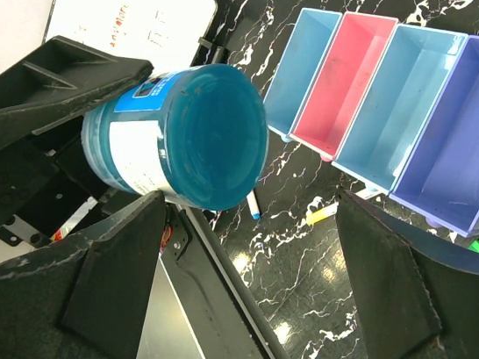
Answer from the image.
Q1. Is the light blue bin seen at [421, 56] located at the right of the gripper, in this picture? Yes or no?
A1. yes

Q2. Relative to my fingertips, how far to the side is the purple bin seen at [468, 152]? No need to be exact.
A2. Roughly 23 cm right.

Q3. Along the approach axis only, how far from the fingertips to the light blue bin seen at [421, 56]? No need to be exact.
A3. Still 27 cm.

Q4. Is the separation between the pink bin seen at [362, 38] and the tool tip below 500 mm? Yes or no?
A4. yes

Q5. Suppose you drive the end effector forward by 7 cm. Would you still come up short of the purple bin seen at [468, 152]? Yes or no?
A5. yes

